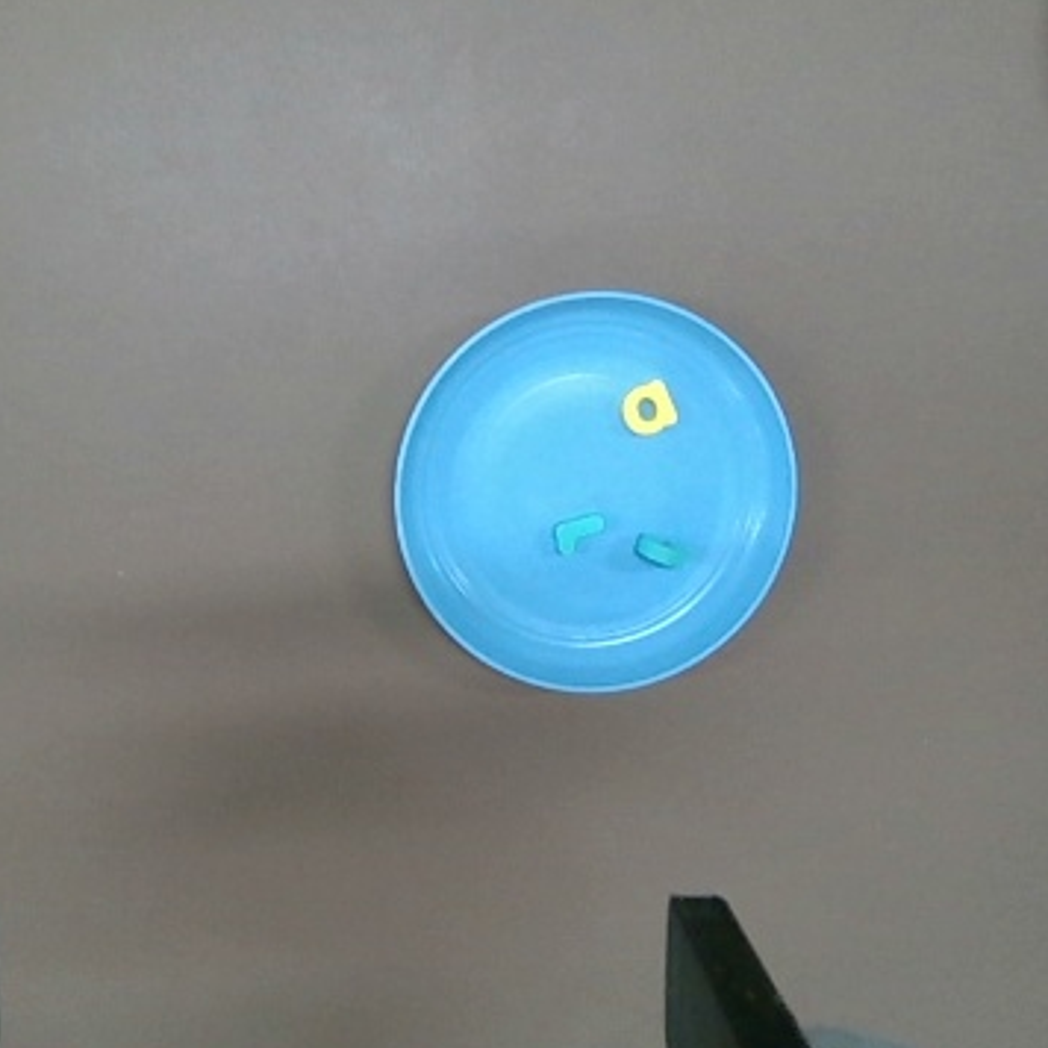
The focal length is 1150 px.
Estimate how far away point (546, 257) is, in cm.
56.3
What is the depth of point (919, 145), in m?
0.56
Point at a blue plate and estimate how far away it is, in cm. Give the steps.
Location: (525, 448)
Edge pixels: (395, 491), (796, 491)
Apparent span = 796 - 395 = 401 px
Real span ≈ 19.7 cm
Depth = focal length · real span / apparent span = 1150 · 19.7 / 401 = 56.5 cm
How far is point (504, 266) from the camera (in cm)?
56.3
